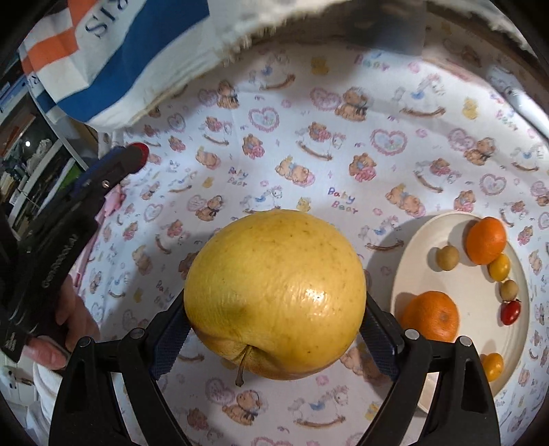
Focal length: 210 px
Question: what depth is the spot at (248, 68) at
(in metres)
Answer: ~0.156 meters.

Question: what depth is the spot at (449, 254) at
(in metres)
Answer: ~0.140 meters.

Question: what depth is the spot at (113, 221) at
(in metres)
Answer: ~0.281 meters.

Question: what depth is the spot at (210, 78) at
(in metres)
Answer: ~0.175 meters.

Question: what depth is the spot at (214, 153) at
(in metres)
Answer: ~0.273 meters.

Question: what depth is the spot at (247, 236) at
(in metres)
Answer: ~0.080 meters.

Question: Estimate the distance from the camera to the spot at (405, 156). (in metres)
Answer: ~0.171 meters.

